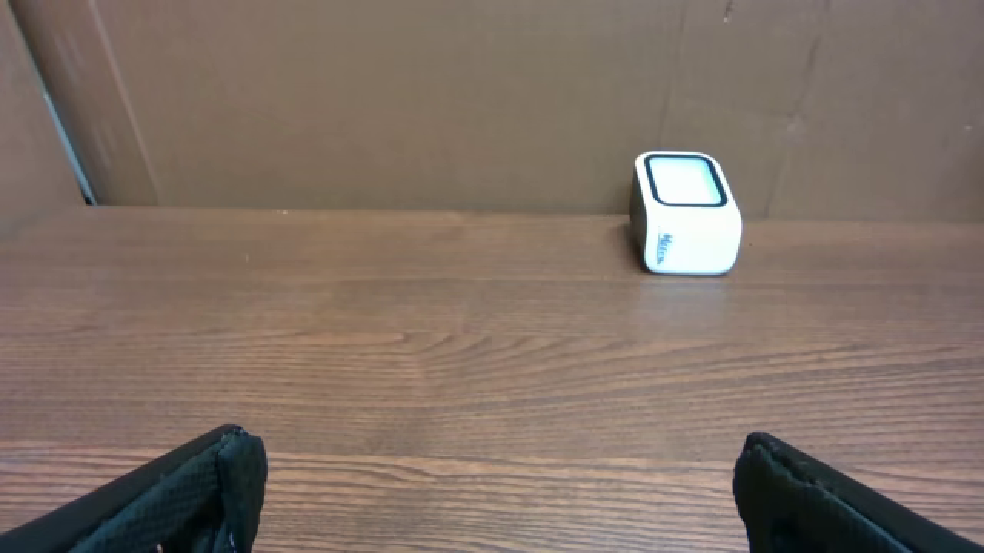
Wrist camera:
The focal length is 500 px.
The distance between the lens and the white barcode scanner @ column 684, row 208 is 47.8 centimetres.
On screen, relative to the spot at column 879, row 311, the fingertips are lower.
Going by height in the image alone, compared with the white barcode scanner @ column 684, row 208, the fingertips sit lower.
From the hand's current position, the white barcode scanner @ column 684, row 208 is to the right.
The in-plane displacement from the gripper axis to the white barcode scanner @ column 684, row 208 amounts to 18.3 centimetres right and 7.8 centimetres down.
